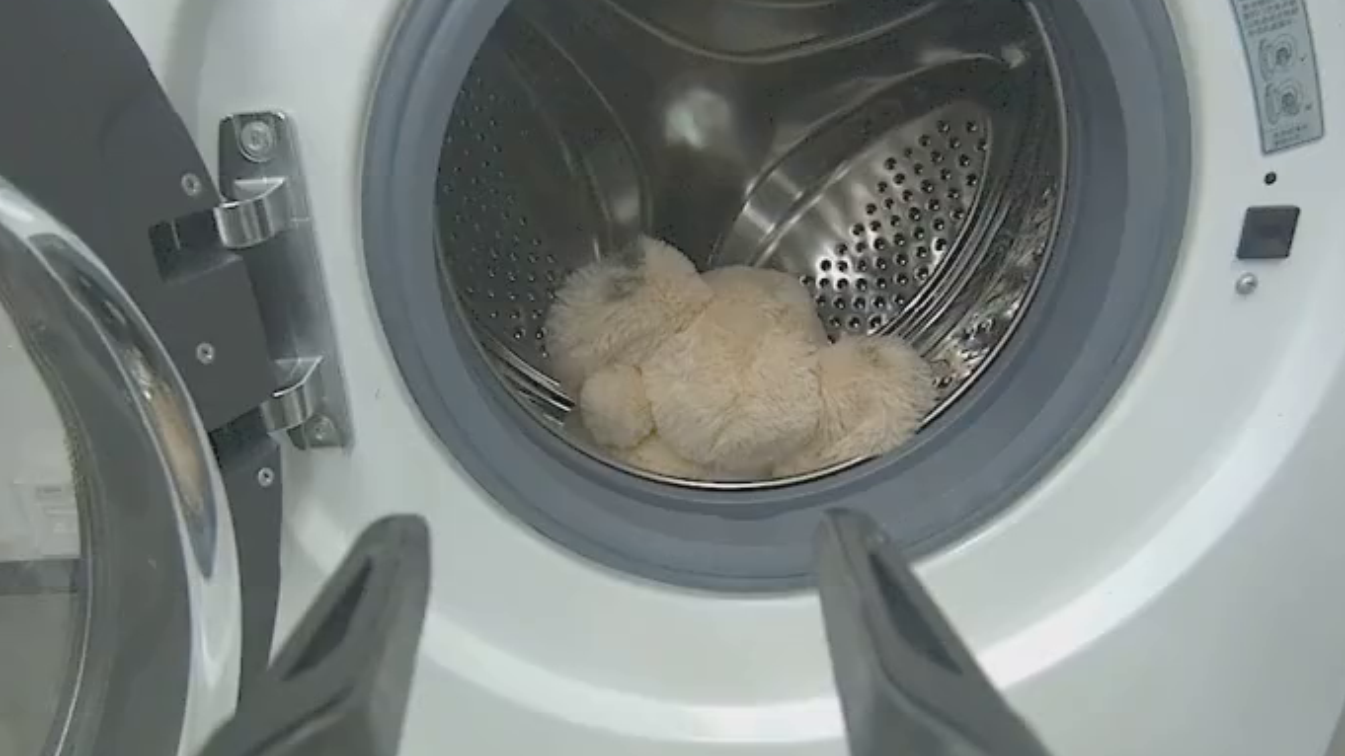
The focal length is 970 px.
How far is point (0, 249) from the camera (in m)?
0.207
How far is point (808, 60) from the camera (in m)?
0.490
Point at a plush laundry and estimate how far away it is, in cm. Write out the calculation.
Pixel: (723, 374)
Opposite edges: (546, 329), (921, 423)
Apparent size = √((921 − 546)² + (423 − 329)²) = 387 px
Physical size ≈ 21.1 cm
Depth = focal length × physical size / apparent size = 970 × 21.1 / 387 = 52.9 cm
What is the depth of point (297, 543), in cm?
44.7
